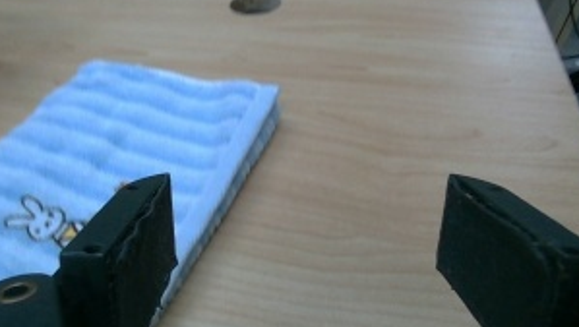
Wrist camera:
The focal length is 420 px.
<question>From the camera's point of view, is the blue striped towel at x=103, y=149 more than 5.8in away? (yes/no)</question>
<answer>Yes</answer>
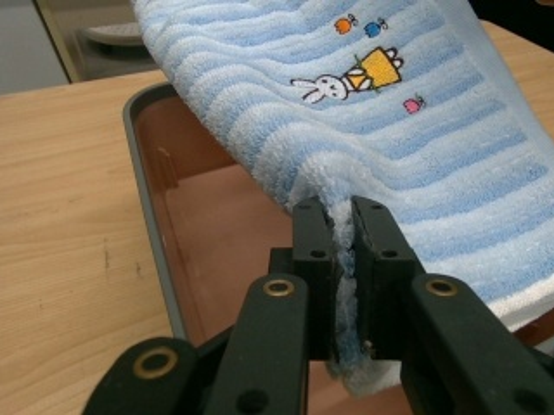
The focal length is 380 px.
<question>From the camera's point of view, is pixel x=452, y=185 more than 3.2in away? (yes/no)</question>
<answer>Yes</answer>
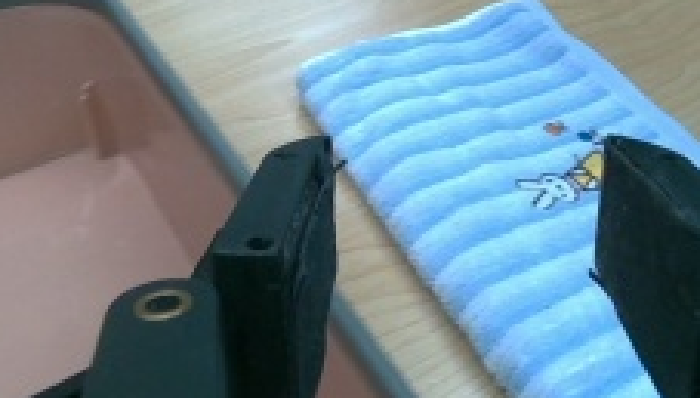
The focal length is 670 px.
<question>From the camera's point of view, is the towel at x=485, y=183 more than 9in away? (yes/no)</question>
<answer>Yes</answer>
